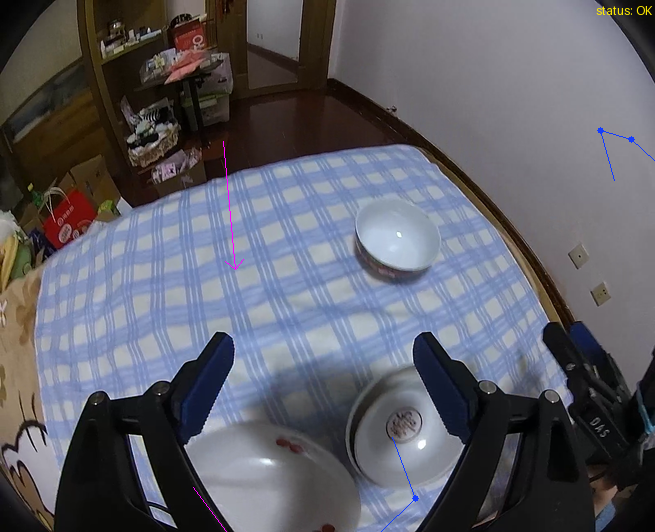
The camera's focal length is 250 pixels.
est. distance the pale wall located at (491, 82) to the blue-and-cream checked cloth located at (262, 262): 121 cm
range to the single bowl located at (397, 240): 34 cm
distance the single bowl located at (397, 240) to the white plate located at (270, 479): 34 cm
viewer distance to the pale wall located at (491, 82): 70 cm
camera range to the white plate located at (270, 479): 19 cm
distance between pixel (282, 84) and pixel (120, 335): 202 cm
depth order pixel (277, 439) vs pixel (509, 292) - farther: Pixel (509, 292)
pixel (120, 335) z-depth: 25 cm
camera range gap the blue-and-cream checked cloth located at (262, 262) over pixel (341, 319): 5 cm
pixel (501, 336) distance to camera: 29 cm
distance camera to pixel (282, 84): 158 cm
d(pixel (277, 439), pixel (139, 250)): 32 cm
